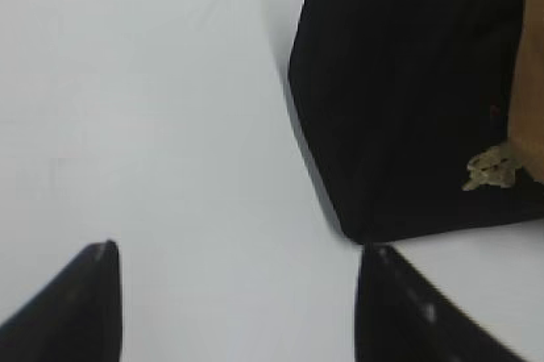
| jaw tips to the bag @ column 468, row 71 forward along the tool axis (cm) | 8 |
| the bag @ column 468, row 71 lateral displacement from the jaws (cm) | right 7 |
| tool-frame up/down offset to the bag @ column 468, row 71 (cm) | up 2 |
